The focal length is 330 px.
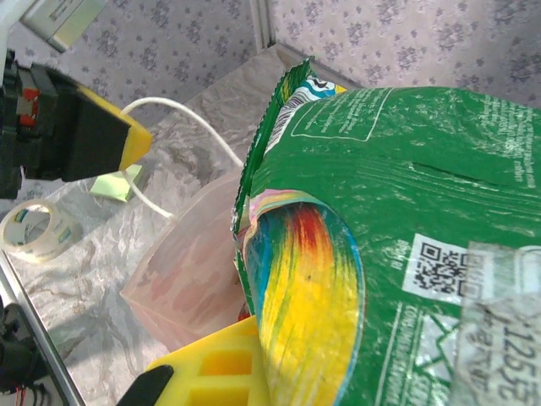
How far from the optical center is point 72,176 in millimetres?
220

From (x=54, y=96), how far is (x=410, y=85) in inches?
23.91

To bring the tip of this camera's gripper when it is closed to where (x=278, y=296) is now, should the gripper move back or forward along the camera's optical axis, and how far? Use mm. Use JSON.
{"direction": "back", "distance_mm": 33}

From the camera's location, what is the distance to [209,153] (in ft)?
2.122

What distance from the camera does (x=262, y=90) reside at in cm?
72.2

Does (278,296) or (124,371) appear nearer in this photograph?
(278,296)

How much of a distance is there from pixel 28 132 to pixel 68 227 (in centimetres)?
46.5

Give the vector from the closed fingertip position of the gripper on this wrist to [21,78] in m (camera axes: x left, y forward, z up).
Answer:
(0.139, 0.086, 0.104)

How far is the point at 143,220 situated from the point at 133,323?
177 mm

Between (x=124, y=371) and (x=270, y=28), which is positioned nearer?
(x=124, y=371)

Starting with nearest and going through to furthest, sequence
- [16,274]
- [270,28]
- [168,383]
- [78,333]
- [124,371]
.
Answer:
[168,383]
[124,371]
[78,333]
[16,274]
[270,28]

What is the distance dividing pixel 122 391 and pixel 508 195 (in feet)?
1.737

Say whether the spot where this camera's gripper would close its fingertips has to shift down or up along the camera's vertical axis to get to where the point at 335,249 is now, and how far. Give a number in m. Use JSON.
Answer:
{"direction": "up", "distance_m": 0.027}

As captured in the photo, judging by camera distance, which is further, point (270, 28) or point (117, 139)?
point (270, 28)

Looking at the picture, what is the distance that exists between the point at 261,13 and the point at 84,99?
69.5 centimetres

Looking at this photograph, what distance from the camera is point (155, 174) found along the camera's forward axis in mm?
634

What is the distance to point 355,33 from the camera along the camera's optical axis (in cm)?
63.7

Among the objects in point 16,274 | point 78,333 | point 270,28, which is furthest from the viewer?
point 270,28

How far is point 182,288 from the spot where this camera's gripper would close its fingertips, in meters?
0.259

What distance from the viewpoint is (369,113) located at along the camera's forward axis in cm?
7.9

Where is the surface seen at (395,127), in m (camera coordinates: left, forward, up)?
(-0.028, 0.074, 0.017)

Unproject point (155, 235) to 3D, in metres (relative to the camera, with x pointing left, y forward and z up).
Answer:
(0.201, 0.568, -0.055)

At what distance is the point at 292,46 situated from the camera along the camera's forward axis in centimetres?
79.9

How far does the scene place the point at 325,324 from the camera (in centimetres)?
5.4

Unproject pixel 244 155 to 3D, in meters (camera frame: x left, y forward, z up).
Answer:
(0.052, 0.636, 0.093)

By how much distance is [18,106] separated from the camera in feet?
0.559

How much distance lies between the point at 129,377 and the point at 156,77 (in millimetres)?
573
